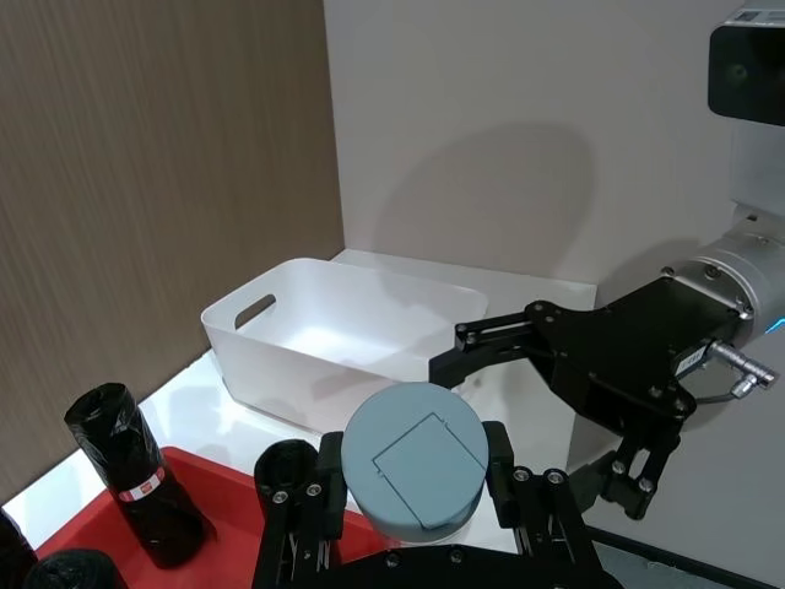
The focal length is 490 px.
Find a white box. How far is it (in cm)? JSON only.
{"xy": [345, 331], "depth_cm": 70.2}
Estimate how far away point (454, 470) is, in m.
0.156
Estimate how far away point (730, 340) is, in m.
0.246
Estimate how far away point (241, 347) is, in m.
0.521
